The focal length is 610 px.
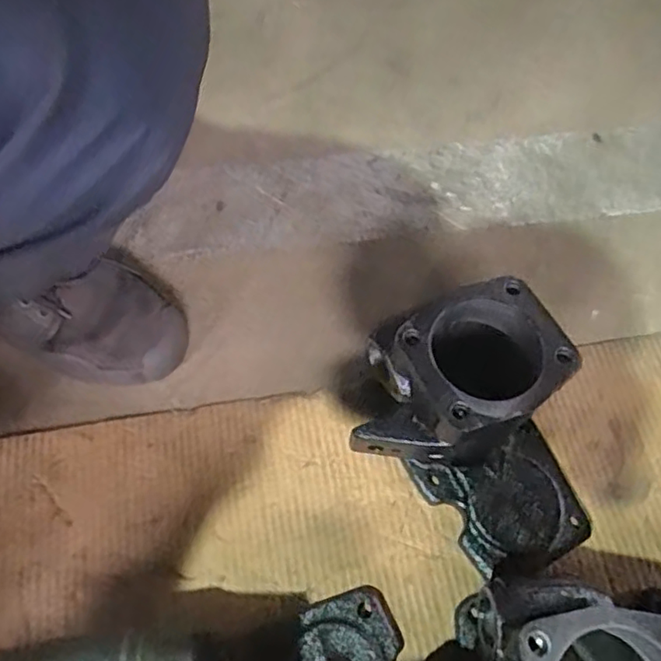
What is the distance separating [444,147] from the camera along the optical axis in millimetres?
614

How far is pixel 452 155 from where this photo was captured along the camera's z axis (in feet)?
2.00

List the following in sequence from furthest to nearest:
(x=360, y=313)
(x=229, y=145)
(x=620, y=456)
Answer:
1. (x=229, y=145)
2. (x=360, y=313)
3. (x=620, y=456)

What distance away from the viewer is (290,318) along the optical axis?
0.56 metres

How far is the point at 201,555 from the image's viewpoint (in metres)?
0.45

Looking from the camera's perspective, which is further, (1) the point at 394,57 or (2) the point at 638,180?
(1) the point at 394,57

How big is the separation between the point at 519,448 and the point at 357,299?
18.9 centimetres

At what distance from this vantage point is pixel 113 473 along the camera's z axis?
1.554ft

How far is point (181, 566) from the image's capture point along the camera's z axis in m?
0.45

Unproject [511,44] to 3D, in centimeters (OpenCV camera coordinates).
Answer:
(21.1, -33.4, 71.6)

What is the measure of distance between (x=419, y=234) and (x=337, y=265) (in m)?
0.08

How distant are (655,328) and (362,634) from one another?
36.0 cm

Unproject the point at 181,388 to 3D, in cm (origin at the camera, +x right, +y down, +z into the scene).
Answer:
(-12.4, 4.8, 51.2)

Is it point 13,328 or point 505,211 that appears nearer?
point 13,328

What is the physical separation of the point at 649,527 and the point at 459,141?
0.39m

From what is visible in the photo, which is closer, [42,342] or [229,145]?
[42,342]

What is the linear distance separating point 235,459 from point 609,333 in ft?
1.11

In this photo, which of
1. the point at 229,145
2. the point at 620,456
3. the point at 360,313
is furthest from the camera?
the point at 229,145

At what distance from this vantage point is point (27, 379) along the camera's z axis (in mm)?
501

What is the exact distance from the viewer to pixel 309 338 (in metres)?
0.54

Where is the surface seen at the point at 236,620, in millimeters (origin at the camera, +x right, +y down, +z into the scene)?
(-67, 205, 432)

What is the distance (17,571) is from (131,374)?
0.16 meters

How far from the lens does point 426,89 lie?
2.171ft
